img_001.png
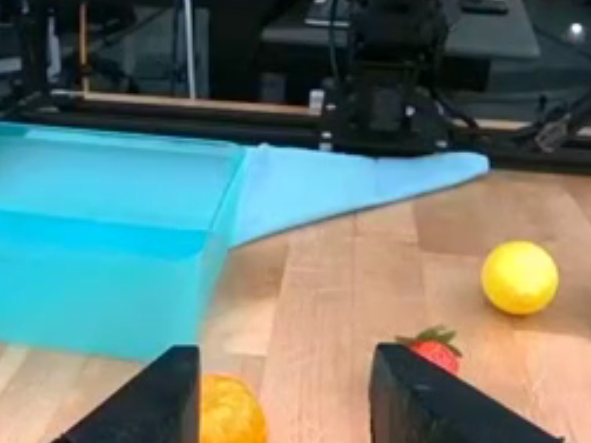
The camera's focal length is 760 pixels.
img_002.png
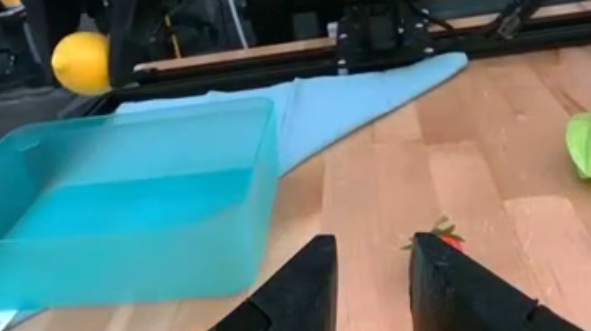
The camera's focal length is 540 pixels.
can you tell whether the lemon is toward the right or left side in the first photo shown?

Right.

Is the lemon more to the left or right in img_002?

Left.

